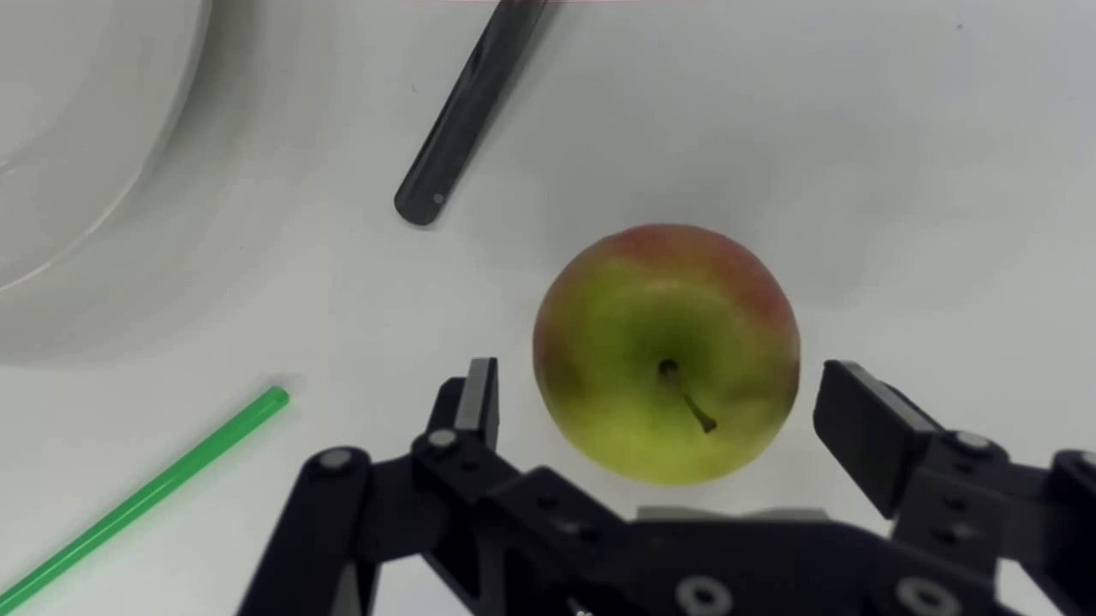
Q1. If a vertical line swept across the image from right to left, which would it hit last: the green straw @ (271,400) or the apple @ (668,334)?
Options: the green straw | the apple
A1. the green straw

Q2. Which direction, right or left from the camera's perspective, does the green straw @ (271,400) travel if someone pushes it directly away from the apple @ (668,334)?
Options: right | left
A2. left

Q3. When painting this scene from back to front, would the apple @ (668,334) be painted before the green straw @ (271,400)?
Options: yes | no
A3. no

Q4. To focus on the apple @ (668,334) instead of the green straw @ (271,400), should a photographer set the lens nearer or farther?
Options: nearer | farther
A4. nearer

